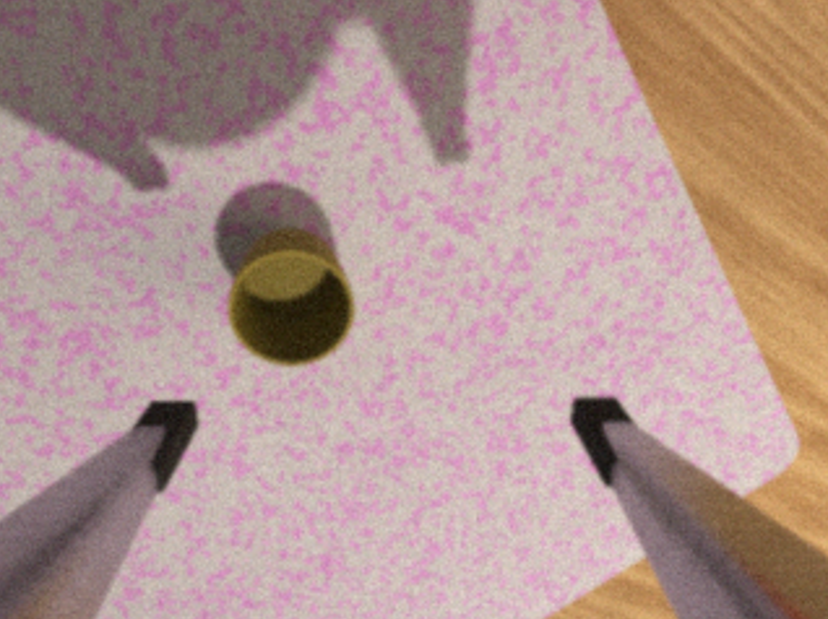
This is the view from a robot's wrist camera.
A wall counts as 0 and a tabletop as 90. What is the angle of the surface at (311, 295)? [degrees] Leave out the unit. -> 89
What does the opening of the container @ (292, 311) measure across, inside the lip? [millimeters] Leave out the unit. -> 34
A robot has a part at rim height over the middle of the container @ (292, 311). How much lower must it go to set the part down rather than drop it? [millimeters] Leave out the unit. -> 27
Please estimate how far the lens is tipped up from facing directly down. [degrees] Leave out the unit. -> 26
